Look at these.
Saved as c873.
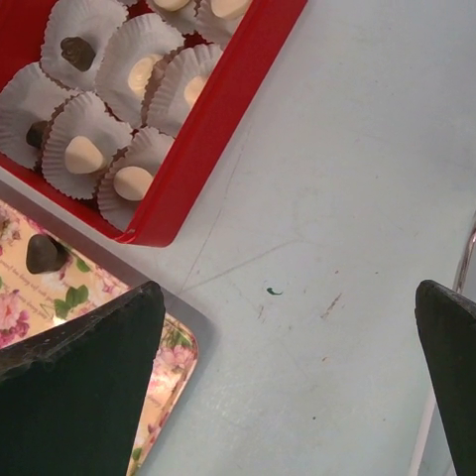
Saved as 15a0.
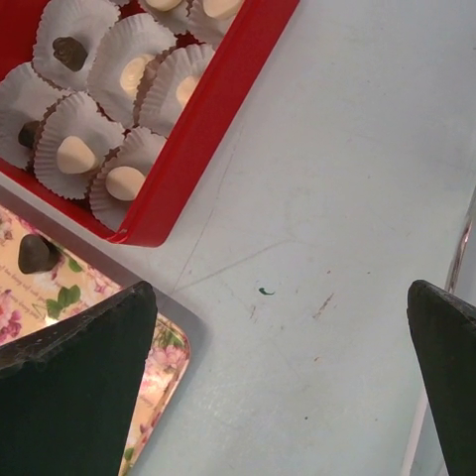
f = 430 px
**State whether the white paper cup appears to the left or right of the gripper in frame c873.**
Left

